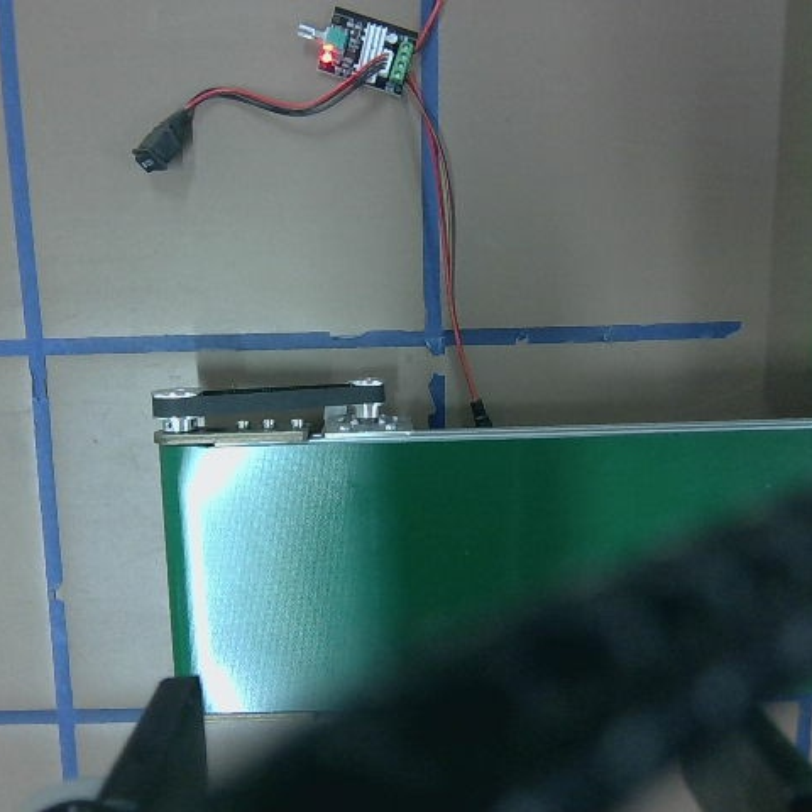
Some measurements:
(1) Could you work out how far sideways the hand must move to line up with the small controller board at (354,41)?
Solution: 1.0 in left
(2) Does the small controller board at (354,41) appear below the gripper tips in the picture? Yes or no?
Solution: no
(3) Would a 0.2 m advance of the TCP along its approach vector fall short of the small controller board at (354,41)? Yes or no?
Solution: yes
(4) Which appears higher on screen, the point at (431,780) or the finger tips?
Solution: the finger tips
